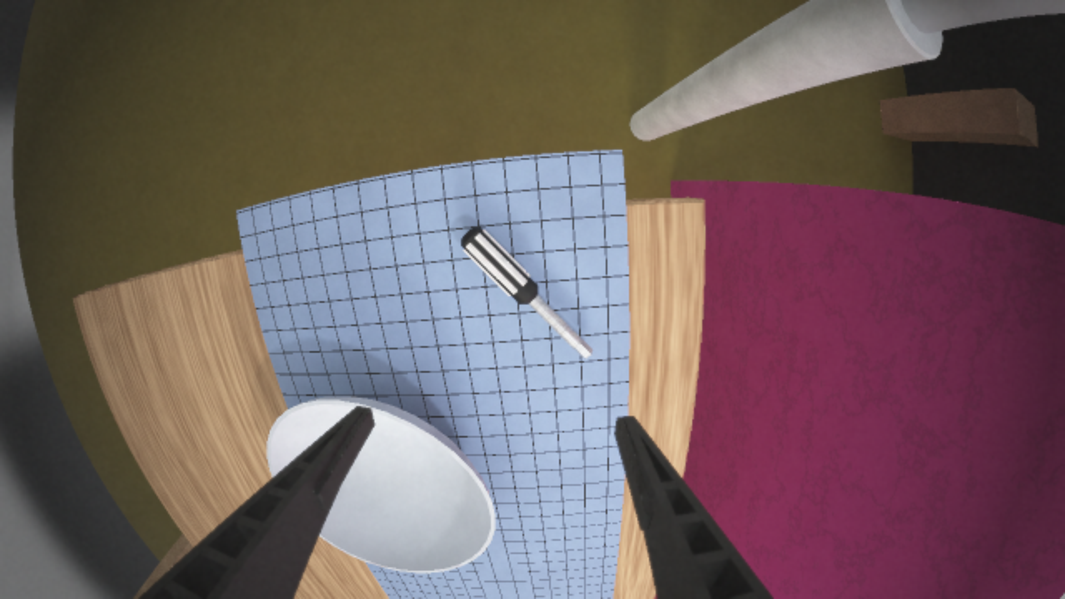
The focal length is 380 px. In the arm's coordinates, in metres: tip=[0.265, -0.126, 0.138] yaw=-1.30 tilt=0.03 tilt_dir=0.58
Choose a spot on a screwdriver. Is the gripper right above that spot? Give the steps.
Screwdriver: at (516, 283)
Going straight down, the gripper lands at: (515, 295)
Error right in the image: about 0.000 m
Error up in the image: about 0.007 m
Image right, in the arm's axes = (cos(yaw), sin(yaw)) = (cos(-1.30), sin(-1.30)) = (0.267, -0.964)
Image up, in the arm's axes = (-sin(yaw), cos(yaw)) = (0.964, 0.267)
Move = error right * image right + error up * image up = 0.000 * (0.267, -0.964) + 0.007 * (0.964, 0.267) = (0.007, 0.002) m
Target = tip + move = (0.265, -0.126) + (0.007, 0.002) = (0.272, -0.124) m
Distance to move = sqrt(0.007^2 + 0.002^2) = 0.007 m
Lined up (within 0.02 m)? 0.007 < 0.02, so yes
